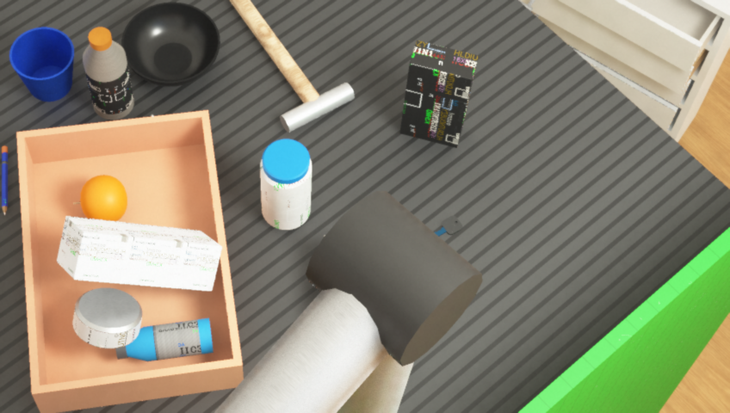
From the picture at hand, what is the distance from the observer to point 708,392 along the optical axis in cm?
280.6

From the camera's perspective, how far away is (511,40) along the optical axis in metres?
2.06

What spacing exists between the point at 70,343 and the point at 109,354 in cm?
5.5

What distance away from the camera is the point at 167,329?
5.759 ft

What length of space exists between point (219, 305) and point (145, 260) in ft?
0.47

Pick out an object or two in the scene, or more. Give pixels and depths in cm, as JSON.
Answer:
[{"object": "bottle", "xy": [170, 341], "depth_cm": 174.8}, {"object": "cup", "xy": [44, 62], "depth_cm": 198.0}]

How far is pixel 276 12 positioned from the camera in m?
2.06

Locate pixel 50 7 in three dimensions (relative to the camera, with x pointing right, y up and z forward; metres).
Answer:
(-0.471, 0.298, 2.042)

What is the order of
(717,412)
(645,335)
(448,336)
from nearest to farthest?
1. (645,335)
2. (448,336)
3. (717,412)

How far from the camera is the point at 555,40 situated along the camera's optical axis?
6.757ft

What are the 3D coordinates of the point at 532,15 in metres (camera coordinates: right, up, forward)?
(0.255, 0.291, 2.079)

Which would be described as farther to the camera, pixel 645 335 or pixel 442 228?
pixel 442 228

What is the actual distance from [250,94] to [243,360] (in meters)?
0.42

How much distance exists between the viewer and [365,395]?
4.132ft

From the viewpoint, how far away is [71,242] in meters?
1.70

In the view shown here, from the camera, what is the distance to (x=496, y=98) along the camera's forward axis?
6.576 feet

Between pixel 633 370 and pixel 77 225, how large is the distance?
75.2cm
